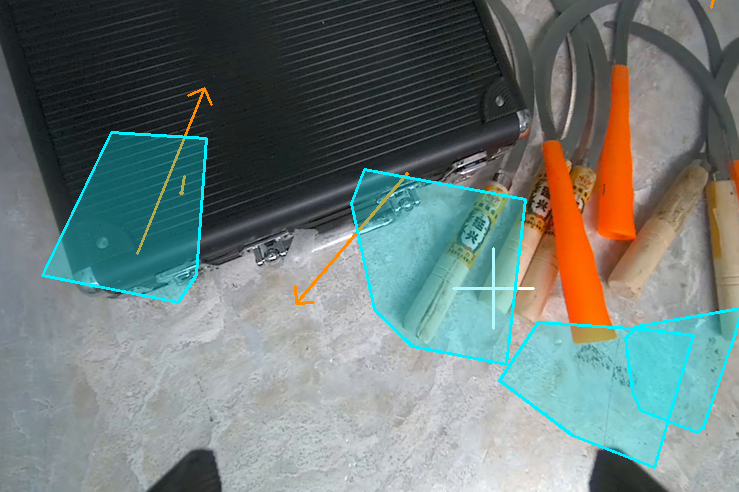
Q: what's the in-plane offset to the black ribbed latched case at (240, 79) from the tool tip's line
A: 10.1 centimeters to the left, 5.5 centimeters up.
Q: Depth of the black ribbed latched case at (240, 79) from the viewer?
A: 25.1 centimeters.
